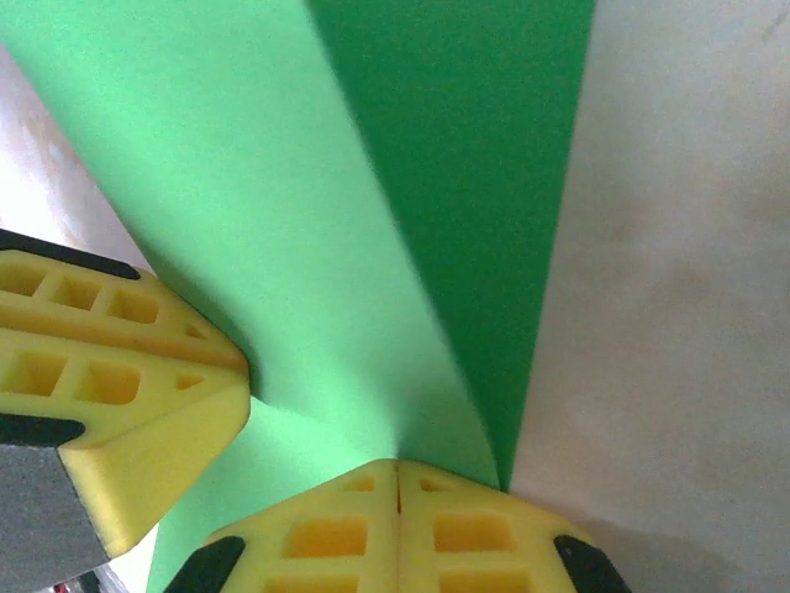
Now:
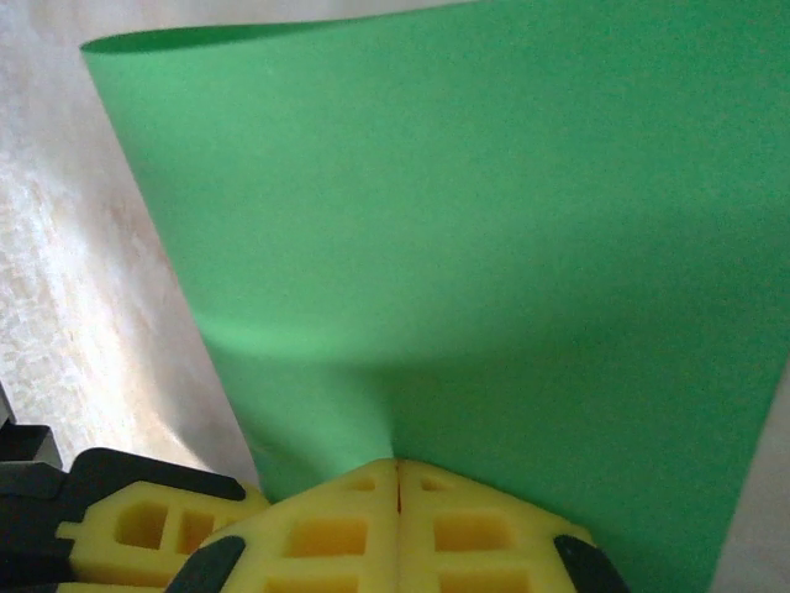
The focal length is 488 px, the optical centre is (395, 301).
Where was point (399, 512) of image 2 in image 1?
on the gripper
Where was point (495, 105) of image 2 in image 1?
out of view
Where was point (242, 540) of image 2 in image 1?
on the gripper
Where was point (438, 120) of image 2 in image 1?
out of view
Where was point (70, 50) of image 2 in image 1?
out of view
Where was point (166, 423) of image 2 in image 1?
hidden
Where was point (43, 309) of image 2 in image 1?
out of view
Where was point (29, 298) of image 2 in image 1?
out of view
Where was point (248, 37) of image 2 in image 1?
out of view
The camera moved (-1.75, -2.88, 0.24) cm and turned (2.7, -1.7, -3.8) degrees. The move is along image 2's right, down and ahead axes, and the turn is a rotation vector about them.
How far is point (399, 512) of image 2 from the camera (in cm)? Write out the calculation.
Match in image 1: it moves with the camera, so can't triangulate
Depth by eye ≈ 7.1 cm
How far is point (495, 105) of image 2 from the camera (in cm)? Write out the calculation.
Match in image 1: out of view, so can't triangulate
Depth by eye ≈ 5.8 cm
